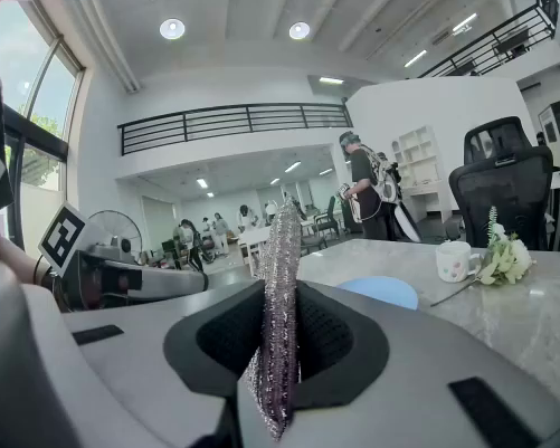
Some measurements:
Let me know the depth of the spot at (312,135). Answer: Roughly 3859 mm
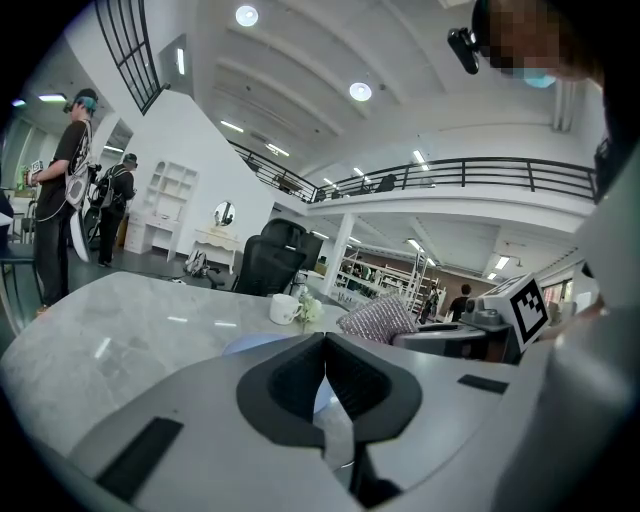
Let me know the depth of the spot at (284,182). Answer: Roughly 4755 mm
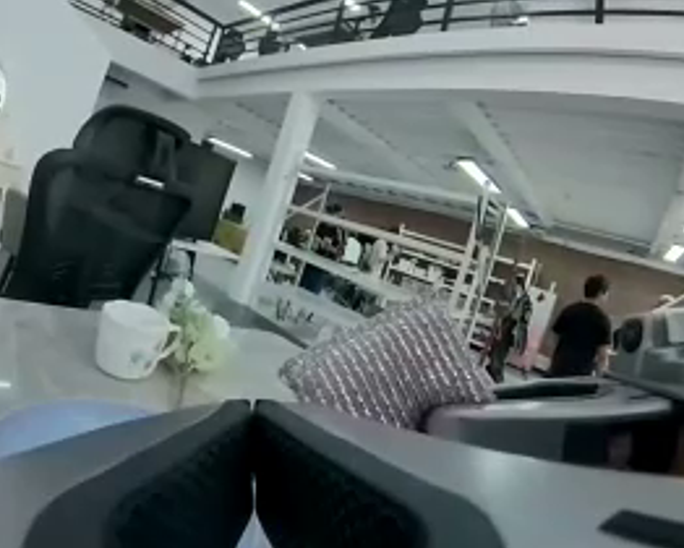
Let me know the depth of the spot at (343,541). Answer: Roughly 81 mm
